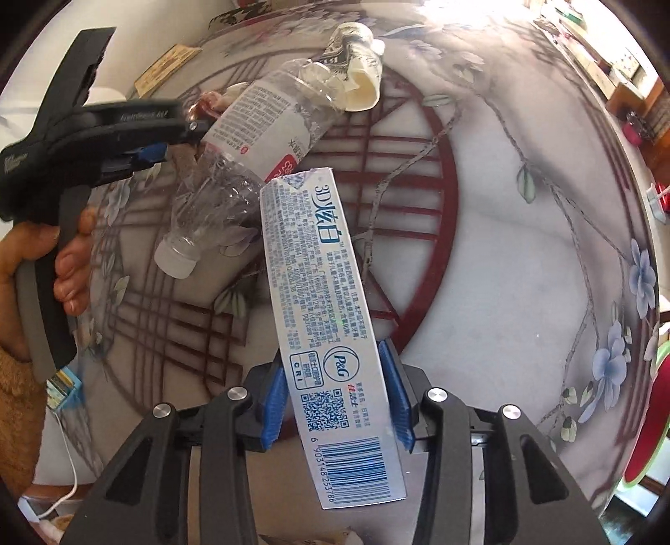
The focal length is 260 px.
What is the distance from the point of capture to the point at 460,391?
0.393 ft

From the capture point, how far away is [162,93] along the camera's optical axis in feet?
0.90

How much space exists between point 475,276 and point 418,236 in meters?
0.04

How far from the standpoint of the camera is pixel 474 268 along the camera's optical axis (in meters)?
0.13

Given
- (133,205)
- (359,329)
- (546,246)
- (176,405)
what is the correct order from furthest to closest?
(133,205) > (176,405) > (546,246) > (359,329)

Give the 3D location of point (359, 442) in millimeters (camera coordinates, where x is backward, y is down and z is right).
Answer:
(-82, 59, 9)

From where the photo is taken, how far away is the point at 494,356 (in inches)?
4.69

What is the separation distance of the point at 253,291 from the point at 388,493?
13.4cm

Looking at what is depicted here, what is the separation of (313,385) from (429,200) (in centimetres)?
12.2

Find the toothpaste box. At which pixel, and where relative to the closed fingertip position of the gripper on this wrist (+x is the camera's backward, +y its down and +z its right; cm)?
(323, 319), offset (3.6, -2.3, -0.6)

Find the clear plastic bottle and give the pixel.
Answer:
[247, 155]

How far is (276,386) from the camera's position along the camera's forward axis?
0.272ft

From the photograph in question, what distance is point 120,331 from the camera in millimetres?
183

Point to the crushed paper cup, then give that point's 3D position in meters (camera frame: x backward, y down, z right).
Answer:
[356, 63], at (-0.129, -0.151, 0.014)

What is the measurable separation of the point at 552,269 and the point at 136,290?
325 millimetres

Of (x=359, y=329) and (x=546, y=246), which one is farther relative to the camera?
(x=546, y=246)

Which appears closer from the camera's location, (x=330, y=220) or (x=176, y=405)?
(x=330, y=220)

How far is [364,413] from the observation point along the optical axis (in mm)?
84

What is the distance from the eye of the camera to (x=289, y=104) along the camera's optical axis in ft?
0.43

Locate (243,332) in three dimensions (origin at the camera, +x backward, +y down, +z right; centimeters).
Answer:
(-15.3, 3.1, -5.8)
